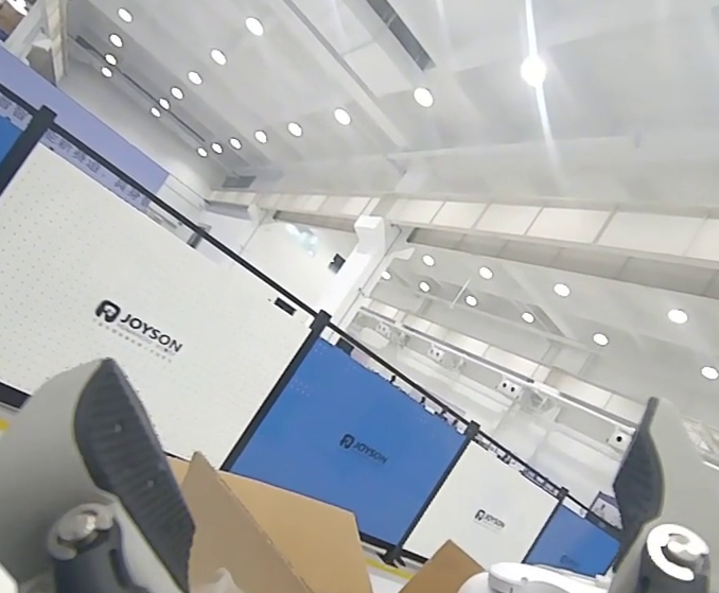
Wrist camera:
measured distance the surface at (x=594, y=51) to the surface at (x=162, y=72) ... 10.59 metres.
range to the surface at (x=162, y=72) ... 13.87 metres.
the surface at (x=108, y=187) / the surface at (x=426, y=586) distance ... 2.26 metres.
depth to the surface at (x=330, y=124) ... 13.15 metres.
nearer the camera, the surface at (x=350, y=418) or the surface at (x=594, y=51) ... The surface at (x=350, y=418).
